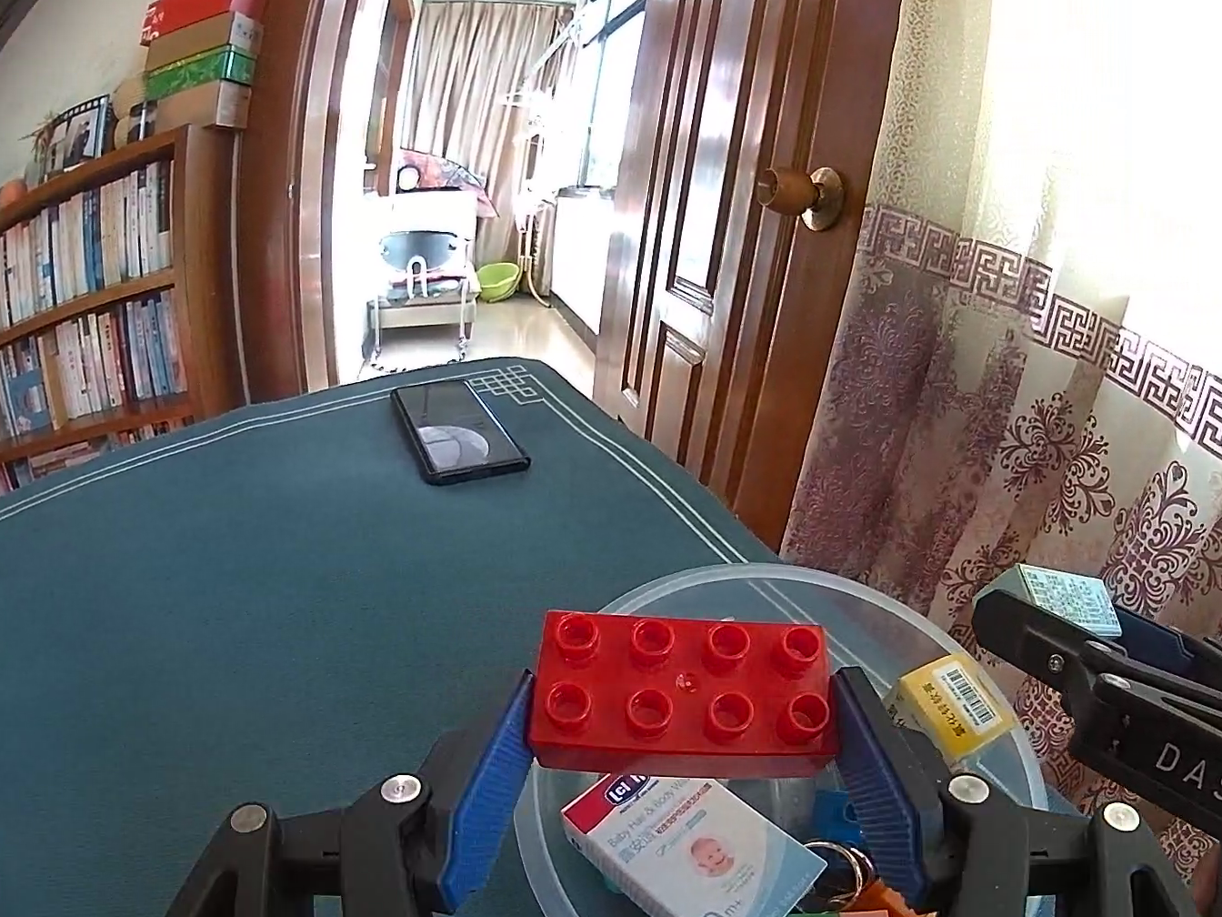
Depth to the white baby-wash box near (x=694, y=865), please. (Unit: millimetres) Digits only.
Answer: 147
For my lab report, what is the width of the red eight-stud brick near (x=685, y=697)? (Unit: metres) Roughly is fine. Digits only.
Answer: 0.03
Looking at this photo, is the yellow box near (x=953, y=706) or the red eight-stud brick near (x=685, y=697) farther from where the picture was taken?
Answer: yellow box
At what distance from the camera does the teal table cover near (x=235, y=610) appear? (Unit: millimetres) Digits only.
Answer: 230
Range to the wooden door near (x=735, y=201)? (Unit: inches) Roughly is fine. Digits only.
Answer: 26
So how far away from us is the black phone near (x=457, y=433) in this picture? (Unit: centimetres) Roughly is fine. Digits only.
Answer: 40
